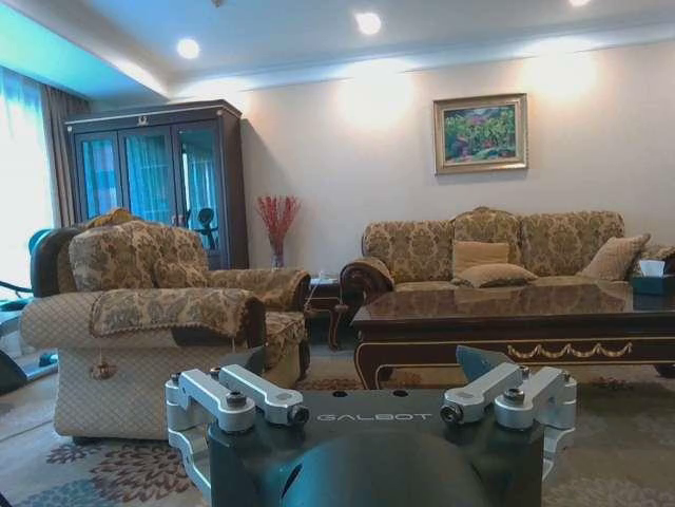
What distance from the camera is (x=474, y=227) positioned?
347.1 centimetres

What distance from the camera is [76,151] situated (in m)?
3.952

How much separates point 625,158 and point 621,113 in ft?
1.265

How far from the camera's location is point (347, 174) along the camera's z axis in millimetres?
3896

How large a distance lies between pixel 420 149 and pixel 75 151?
10.744ft

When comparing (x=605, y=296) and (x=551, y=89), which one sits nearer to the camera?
(x=605, y=296)

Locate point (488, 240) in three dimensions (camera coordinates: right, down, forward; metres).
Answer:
(1.227, -0.154, 3.421)

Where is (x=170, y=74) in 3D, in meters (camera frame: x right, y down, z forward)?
(-1.679, -1.826, 4.088)

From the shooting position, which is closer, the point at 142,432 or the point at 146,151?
the point at 142,432

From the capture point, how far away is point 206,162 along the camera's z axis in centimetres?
372.3

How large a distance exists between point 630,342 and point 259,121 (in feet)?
11.433

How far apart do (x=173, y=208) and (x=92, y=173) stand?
3.129 feet

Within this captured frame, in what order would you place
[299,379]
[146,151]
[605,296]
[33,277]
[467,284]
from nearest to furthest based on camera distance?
[33,277] → [605,296] → [299,379] → [467,284] → [146,151]

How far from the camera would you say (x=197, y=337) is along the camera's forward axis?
5.057 feet

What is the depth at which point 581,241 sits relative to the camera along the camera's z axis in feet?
10.721

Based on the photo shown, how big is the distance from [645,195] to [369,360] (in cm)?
317.3

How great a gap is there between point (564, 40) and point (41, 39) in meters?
4.099

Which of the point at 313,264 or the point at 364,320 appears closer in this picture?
the point at 364,320

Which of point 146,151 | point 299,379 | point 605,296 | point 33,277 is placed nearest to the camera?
point 33,277

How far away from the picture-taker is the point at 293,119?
3955 millimetres

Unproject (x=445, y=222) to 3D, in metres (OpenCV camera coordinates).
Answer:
(0.905, -0.313, 3.563)

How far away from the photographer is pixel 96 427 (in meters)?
1.764

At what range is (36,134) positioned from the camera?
373.2 cm
